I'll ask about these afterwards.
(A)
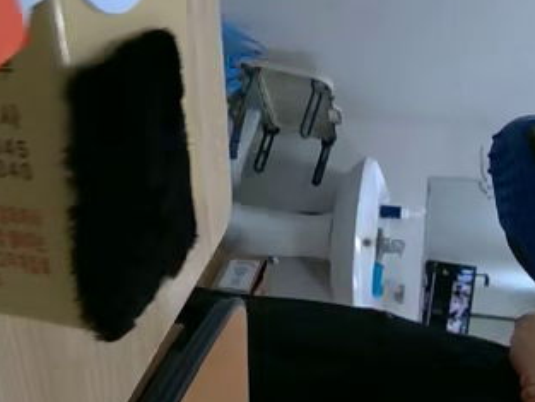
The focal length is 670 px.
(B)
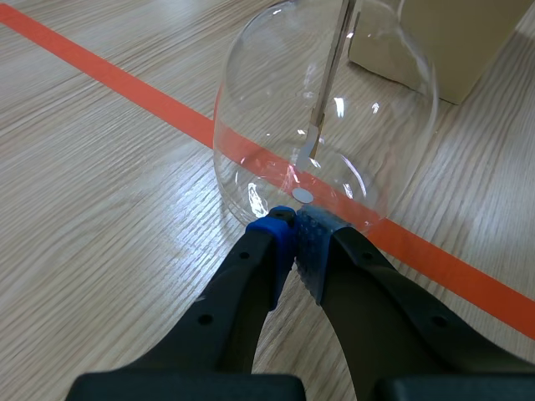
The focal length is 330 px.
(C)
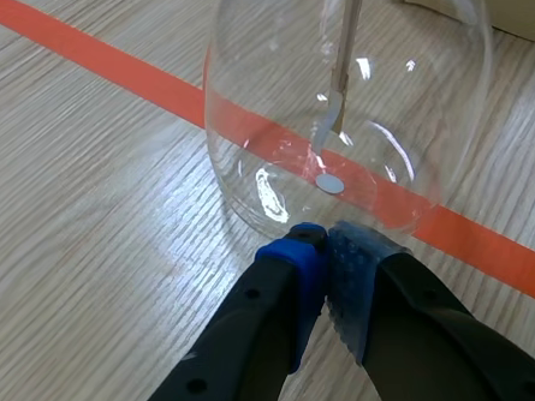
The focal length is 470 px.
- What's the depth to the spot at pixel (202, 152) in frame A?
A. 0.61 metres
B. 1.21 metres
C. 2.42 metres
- A.
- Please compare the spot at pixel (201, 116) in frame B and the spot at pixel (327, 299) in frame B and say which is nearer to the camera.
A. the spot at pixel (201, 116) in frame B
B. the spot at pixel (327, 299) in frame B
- B.
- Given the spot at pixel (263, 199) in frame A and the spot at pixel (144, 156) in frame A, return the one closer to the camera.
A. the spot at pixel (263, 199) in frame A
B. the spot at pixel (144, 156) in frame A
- B.
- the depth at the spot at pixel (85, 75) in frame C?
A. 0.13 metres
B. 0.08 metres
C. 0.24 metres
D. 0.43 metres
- C.
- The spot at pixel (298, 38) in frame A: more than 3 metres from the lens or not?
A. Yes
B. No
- B.
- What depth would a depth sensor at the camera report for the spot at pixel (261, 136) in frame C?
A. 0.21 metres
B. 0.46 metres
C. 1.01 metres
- A.
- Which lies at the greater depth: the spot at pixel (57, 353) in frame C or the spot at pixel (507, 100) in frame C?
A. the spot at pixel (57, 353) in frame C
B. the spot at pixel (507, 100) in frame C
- B.
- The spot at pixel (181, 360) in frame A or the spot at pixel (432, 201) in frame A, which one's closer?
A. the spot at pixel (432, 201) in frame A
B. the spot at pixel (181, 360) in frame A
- B.
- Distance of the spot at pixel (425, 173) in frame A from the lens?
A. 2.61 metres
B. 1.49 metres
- A.
